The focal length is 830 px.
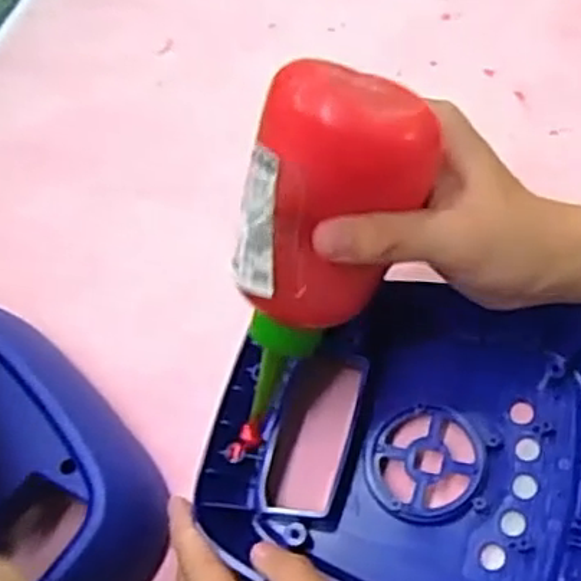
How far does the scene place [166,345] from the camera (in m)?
0.455

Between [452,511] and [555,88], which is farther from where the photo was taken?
[555,88]

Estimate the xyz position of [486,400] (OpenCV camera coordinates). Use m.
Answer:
(0.098, 0.055, 0.401)

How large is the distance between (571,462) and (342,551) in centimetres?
11.6

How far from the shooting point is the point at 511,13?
1.668 ft

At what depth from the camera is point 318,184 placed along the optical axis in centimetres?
30.6

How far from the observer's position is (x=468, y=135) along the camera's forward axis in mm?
346

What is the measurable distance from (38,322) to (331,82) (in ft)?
0.770

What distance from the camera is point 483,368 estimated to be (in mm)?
405

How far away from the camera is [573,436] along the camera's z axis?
15.04 inches

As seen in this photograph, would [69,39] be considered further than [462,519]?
Yes

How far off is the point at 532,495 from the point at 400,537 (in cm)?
6.6

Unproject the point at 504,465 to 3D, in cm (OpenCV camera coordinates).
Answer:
(10.2, 8.4, 38.3)

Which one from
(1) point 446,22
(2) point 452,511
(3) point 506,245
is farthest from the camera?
(1) point 446,22

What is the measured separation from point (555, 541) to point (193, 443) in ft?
0.596

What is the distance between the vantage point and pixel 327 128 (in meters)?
0.292

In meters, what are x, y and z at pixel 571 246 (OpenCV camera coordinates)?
(0.120, -0.019, 0.342)

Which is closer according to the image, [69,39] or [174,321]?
[174,321]

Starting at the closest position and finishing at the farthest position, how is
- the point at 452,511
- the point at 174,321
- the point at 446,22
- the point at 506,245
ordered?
1. the point at 506,245
2. the point at 452,511
3. the point at 174,321
4. the point at 446,22

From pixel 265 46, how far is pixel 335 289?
24.8 centimetres

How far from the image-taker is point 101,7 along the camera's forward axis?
54.6cm

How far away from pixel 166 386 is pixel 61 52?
0.720 feet

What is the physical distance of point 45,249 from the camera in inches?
19.28
